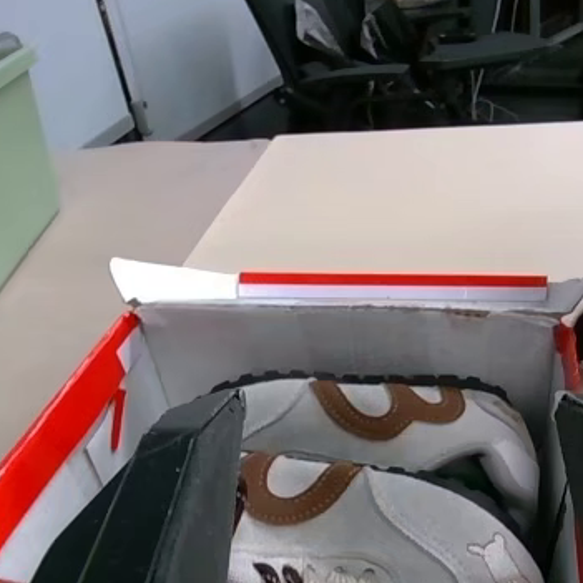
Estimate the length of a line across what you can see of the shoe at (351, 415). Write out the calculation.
Real size ≈ 11.9 cm
Edges: (249, 385), (538, 472)
Size in pixels = sqrt((538 - 249)^2 + (472 - 385)^2) = 302 px
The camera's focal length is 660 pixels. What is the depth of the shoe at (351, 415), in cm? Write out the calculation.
Depth = focal length * real size / size in pixels = 660 * 11.9 / 302 = 26.0 cm
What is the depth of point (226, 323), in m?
0.29
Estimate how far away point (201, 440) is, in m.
0.08
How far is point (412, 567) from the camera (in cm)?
20.7
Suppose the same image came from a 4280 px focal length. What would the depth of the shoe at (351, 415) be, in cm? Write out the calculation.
Depth = focal length * real size / size in pixels = 4280 * 11.9 / 302 = 168.6 cm
